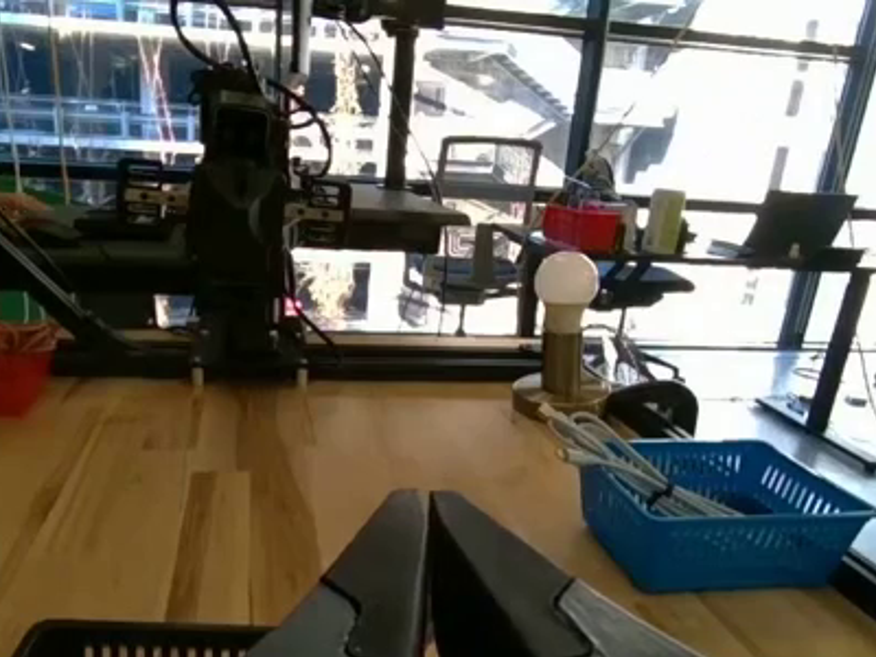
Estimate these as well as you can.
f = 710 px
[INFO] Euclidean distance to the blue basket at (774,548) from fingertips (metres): 0.401
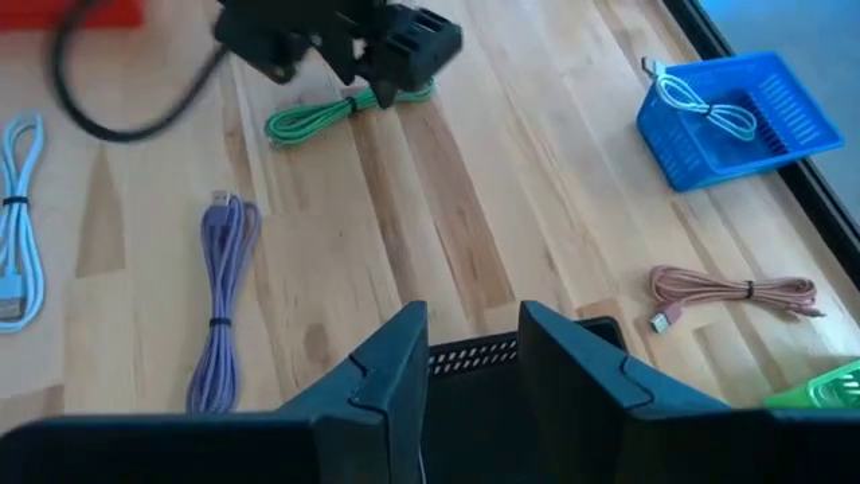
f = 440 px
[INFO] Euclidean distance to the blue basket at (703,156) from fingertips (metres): 0.344
